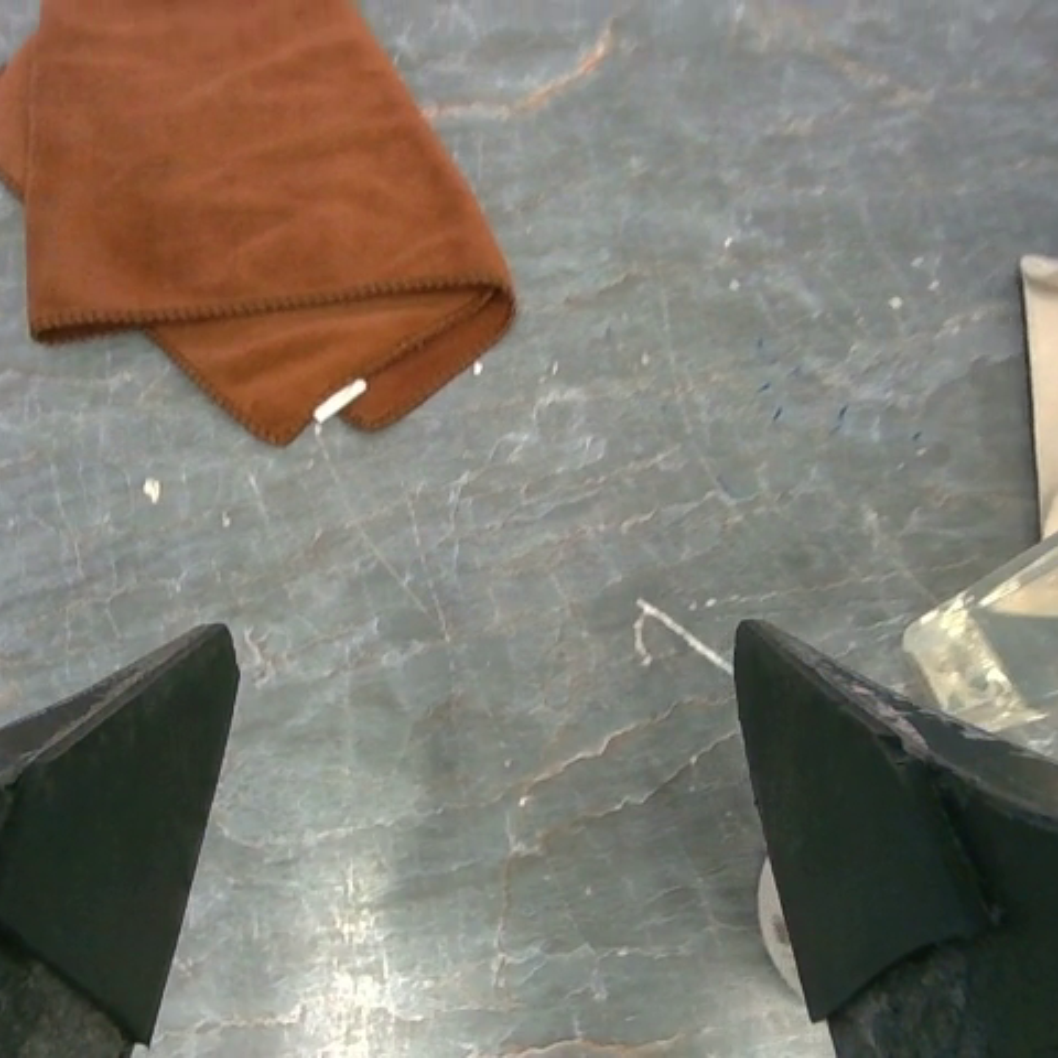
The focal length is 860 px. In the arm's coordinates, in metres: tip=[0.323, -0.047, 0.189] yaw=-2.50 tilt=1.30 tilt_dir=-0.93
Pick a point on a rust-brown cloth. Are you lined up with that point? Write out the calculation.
Rust-brown cloth: at (243, 192)
Spot straight below the gripper: (483, 779)
Error right in the picture ≈ -0.108 m
Error up in the picture ≈ 0.254 m
Picture right, in the arm's axes = (cos(yaw), sin(yaw)) = (cos(-2.50), sin(-2.50)) = (-0.801, -0.598)
Picture up, in the arm's axes = (-sin(yaw), cos(yaw)) = (0.598, -0.801)
Move = error right × picture right + error up × picture up = -0.108 × (-0.801, -0.598) + 0.254 × (0.598, -0.801) = (0.238, -0.139) m
New position = tip + move = (0.323, -0.047) + (0.238, -0.139) = (0.561, -0.186) m
Distance to move = √(0.238² + (-0.139)²) = 0.276 m
Lined up (within 0.02 m)? 0.276 ≥ 0.02, so no
